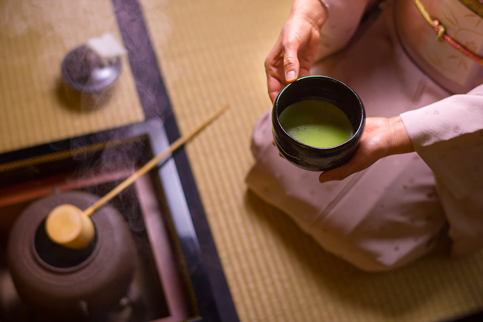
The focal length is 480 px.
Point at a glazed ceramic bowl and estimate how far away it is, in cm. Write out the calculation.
Location: (327, 95)
Opposite edges: (310, 170), (326, 77)
Span in the image = √((326 - 310)² + (170 - 77)²) = 94 px
Physical span ≈ 10.2 cm
Depth = focal length × physical span / span in the image = 480 × 10.2 / 94 = 52.1 cm
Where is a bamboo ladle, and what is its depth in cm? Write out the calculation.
Location: (80, 222)
Opposite edges: (52, 240), (228, 106)
Span in the image = √((228 - 52)² + (240 - 106)²) = 221 px
Physical span ≈ 30.1 cm
Depth = focal length × physical span / span in the image = 480 × 30.1 / 221 = 65.4 cm
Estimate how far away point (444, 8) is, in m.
0.614
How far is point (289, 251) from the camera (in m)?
0.848
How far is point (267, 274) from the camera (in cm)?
83.3
